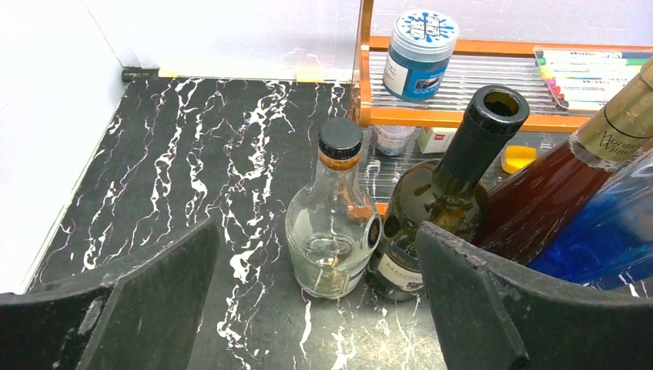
If you packed items into a bag while scanning the picture left to right, would the blue bottle seen at [599, 253] go in after the dark bottle seen at [438, 194]? Return JSON.
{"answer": "yes"}

In a left-right mirrored copy of the photo, which side of the dark bottle seen at [438, 194] is the blue bottle seen at [599, 253] on, left or right? Return JSON.
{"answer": "left"}

Would nudging the wine bottle seen at [540, 196] a little to the left in the camera's view make the gap between the wine bottle seen at [540, 196] and the gripper larger or smaller? Return JSON.
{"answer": "smaller"}

